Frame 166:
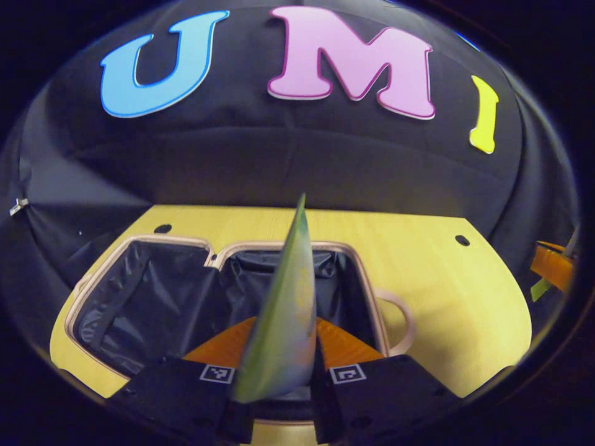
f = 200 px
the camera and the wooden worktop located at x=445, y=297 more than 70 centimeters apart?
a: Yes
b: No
b
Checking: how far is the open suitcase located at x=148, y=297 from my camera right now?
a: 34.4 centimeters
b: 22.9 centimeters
b
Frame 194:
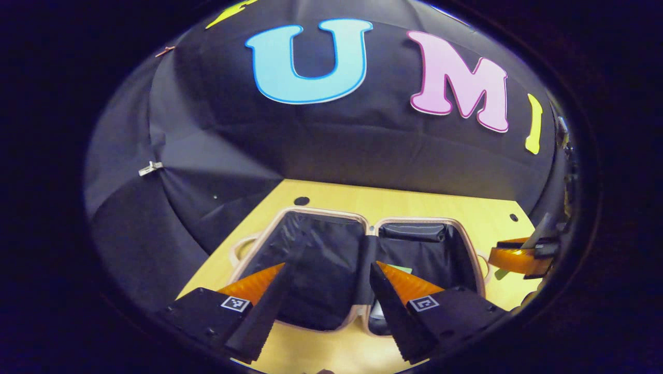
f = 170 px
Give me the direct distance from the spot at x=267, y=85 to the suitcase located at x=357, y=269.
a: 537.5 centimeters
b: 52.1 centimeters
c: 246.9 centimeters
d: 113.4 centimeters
b
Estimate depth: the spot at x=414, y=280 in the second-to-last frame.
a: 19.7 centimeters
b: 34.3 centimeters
b
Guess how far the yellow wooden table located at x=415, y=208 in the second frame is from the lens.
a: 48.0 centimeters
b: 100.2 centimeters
a
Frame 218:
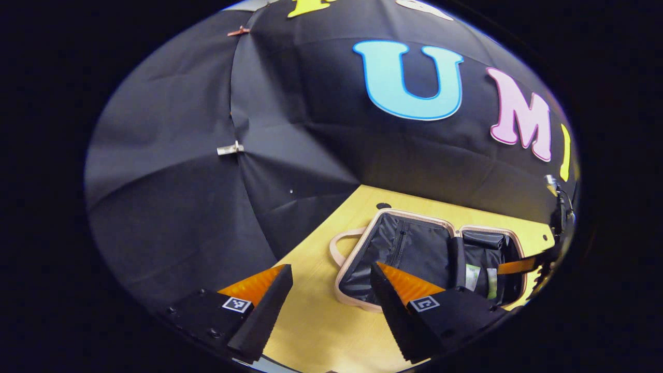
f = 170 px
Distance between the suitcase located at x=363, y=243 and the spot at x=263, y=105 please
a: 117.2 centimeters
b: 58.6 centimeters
b
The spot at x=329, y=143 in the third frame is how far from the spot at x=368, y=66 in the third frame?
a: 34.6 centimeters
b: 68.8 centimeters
a
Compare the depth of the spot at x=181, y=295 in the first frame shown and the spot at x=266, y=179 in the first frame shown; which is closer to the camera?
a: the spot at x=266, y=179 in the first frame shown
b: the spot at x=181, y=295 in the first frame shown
b
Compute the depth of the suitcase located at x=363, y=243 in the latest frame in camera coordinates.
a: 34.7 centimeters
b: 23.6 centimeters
a
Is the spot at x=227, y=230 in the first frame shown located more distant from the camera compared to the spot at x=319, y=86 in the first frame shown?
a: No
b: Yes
b
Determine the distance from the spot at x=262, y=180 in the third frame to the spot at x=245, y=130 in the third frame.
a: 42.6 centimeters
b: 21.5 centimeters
b
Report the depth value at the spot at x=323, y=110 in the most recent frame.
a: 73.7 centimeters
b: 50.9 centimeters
b
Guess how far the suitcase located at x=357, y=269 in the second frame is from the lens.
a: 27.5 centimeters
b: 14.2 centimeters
a
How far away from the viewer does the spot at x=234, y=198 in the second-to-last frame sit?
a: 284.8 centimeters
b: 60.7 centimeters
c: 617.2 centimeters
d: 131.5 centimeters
b
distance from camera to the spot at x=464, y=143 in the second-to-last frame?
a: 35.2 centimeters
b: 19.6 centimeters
a
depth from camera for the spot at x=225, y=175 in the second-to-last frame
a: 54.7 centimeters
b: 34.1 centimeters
a
